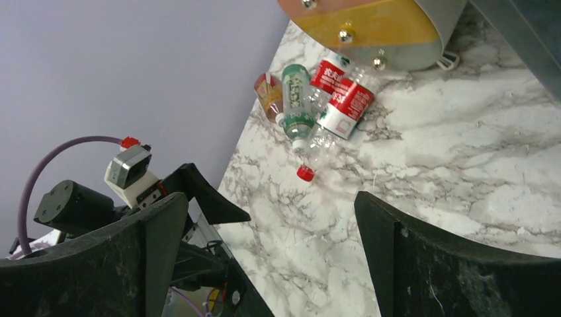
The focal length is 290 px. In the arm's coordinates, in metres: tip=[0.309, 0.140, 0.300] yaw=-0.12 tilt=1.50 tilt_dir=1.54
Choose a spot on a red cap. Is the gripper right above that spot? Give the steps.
Red cap: pixel (304, 173)
Spot straight below the gripper: (481, 270)
Error right in the image ≈ -0.210 m
Error up in the image ≈ 0.202 m
Image right, in the arm's axes = (cos(yaw), sin(yaw)) = (cos(-0.12), sin(-0.12)) = (0.993, -0.120)
Image up, in the arm's axes = (-sin(yaw), cos(yaw)) = (0.120, 0.993)
Move = error right * image right + error up * image up = -0.210 * (0.993, -0.120) + 0.202 * (0.120, 0.993) = (-0.184, 0.226) m
Goal = tip + move = (0.309, 0.140) + (-0.184, 0.226) = (0.125, 0.366) m
Length of the move = sqrt((-0.184)^2 + 0.226^2) = 0.291 m
Lined up (within 0.02 m)? 0.291 >= 0.02, so no
